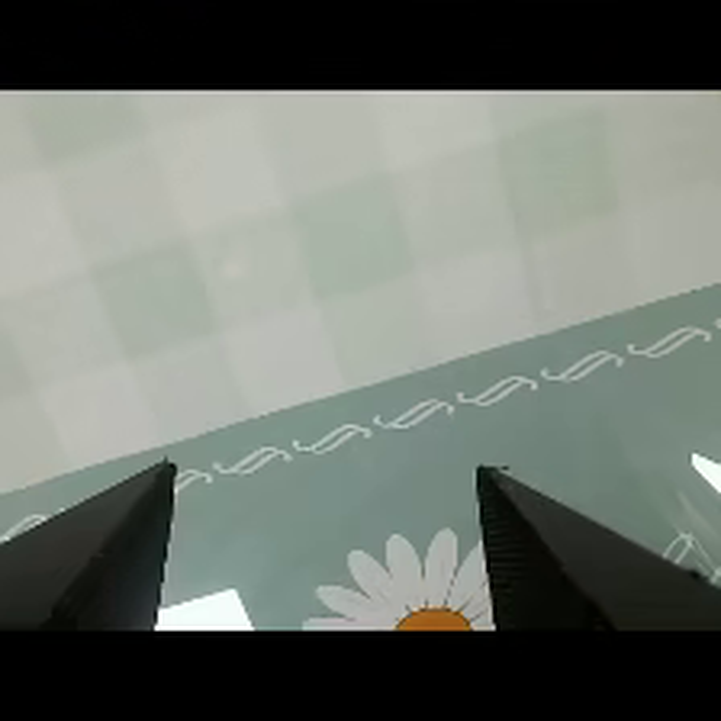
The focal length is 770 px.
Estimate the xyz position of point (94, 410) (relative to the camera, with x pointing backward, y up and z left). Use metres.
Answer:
(-0.313, -0.015, 0.097)

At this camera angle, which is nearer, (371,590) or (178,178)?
(178,178)

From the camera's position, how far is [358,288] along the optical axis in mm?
296

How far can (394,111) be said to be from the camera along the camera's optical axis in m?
0.271

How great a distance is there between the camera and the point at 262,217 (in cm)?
28.5

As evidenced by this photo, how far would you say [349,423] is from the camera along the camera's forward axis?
31.6 centimetres

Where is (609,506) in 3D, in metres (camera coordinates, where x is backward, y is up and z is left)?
(-0.332, -0.058, -0.118)

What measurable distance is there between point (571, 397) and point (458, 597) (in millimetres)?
105

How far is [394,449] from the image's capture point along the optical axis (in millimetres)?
321

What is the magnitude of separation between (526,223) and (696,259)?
0.068 metres

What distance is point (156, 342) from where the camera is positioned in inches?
11.91

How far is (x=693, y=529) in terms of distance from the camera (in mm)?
337

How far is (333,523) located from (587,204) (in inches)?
6.49

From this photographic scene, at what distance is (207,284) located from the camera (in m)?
0.294

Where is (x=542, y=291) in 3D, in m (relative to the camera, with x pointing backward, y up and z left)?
(-0.297, 0.031, -0.079)

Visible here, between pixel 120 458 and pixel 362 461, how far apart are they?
100 millimetres

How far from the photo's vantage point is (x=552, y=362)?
30.8cm

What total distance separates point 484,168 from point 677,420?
13.3 cm

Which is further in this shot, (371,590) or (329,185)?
(371,590)

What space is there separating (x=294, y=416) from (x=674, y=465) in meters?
0.161
